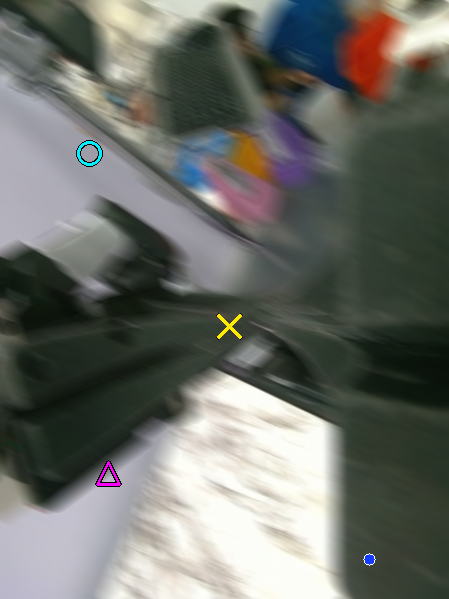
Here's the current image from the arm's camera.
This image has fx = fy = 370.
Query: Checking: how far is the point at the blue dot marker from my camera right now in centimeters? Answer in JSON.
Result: {"value_cm": 3.2}
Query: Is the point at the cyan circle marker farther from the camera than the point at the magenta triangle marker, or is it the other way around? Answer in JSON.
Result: {"value": "point at the magenta triangle marker"}
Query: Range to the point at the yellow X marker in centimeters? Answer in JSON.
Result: {"value_cm": 15.1}
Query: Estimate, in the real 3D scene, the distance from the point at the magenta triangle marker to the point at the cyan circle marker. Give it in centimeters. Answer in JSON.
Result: {"value_cm": 67.3}
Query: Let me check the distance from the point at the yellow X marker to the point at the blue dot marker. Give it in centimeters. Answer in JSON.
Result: {"value_cm": 12.0}
